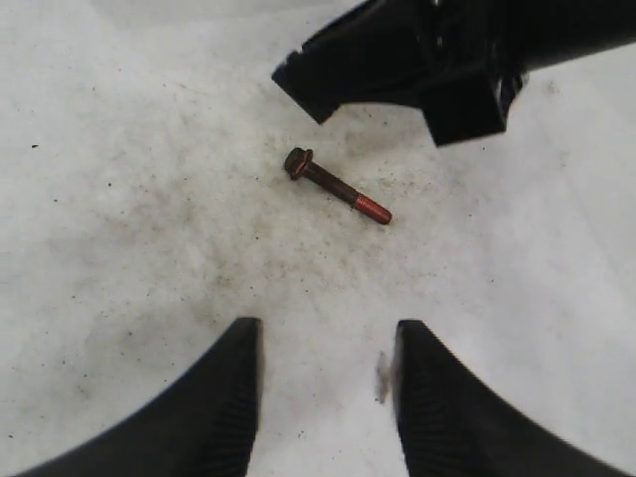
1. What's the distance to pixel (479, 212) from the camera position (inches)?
Pixel (479, 212) sits about 13.5 inches away.
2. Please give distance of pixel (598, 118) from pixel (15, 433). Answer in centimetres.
About 47.7 centimetres, straight-line.
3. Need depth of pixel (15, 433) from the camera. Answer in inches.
Maybe 7.6 inches.
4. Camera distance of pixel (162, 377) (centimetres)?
Estimated at 22.2 centimetres.
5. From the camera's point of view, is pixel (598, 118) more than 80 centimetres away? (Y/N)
N
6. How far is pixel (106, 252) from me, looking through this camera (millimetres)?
Maybe 226 millimetres.
